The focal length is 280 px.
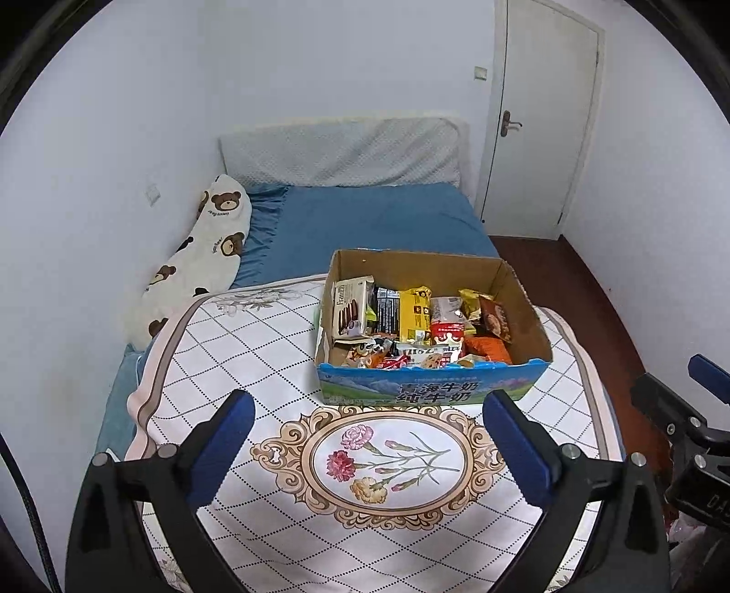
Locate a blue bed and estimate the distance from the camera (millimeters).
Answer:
(365, 219), 1332 millimeters

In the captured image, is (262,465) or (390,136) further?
(390,136)

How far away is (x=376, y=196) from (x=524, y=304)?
1246mm

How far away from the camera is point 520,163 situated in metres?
1.517

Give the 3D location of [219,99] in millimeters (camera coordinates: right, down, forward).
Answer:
(-863, -1235, 1130)

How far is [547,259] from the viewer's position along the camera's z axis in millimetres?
1827

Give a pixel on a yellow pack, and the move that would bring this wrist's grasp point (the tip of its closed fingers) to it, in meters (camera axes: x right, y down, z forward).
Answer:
(414, 314), offset (0.083, -0.026, 0.341)

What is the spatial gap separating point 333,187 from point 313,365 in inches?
54.74

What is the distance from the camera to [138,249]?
0.811 m

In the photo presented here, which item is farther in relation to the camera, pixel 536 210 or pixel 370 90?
pixel 536 210

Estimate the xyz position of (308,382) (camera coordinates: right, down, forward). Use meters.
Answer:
(-0.087, 0.110, 0.410)

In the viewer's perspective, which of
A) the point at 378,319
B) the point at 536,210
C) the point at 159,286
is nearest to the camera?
the point at 378,319

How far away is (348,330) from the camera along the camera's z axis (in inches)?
17.20

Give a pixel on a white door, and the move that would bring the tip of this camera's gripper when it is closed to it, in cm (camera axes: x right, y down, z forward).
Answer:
(542, 114), offset (114.5, -129.8, 107.4)

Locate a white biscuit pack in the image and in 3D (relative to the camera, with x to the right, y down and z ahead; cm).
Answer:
(348,308), at (-2.7, -0.2, 45.1)

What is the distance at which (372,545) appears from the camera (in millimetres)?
284

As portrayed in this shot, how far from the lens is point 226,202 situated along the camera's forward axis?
4.021 ft

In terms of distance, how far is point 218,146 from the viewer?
133.4 centimetres

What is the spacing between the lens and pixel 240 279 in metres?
1.074

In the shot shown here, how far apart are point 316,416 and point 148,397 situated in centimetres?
29.4

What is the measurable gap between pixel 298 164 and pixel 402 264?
134.4 cm

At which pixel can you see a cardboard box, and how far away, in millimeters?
(524, 300), 423 millimeters

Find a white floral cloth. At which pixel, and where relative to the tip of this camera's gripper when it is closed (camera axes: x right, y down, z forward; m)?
[256, 346], offset (-0.181, 0.026, 0.306)
